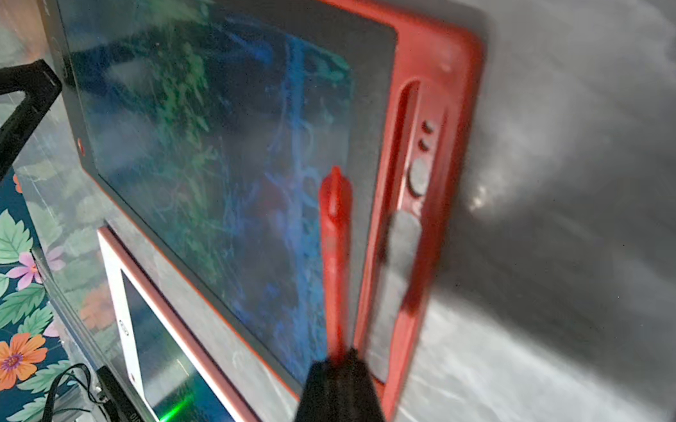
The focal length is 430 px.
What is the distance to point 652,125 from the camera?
0.211ft

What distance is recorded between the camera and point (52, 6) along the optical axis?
17.3cm

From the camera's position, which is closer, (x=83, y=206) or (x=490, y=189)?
(x=490, y=189)

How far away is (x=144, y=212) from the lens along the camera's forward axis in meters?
0.198

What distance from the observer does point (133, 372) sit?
34.8 cm

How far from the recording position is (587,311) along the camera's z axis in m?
0.084

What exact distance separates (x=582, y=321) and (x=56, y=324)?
716 mm

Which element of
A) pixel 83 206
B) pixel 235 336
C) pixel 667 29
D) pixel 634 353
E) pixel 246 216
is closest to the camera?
pixel 667 29

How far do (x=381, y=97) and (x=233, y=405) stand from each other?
183 millimetres

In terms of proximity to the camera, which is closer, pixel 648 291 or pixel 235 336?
pixel 648 291

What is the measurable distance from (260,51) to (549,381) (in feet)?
0.306

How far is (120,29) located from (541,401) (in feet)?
0.534

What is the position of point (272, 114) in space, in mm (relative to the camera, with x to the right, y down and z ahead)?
(-17, -24, 111)

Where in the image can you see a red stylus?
(334, 244)

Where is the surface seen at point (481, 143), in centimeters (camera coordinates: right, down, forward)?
(2.7, -1.2, 8.2)

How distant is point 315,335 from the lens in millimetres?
142

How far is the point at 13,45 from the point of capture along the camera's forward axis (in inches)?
9.52

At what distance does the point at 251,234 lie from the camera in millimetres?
143
